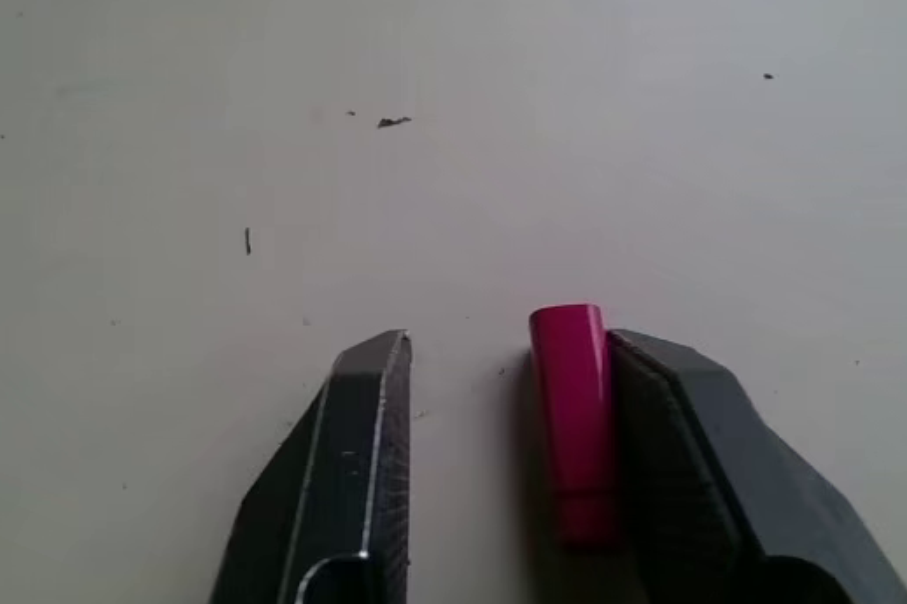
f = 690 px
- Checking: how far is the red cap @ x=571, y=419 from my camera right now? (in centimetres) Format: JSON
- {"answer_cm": 8.6}
